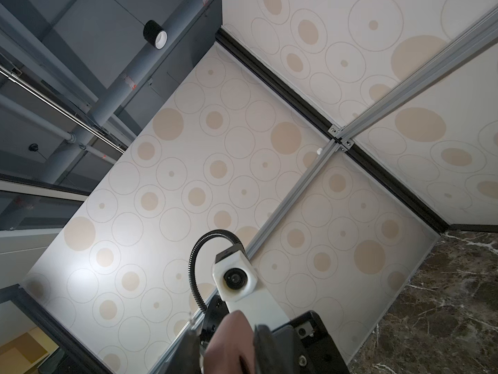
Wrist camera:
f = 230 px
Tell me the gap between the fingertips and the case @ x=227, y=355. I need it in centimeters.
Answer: 0.6 cm
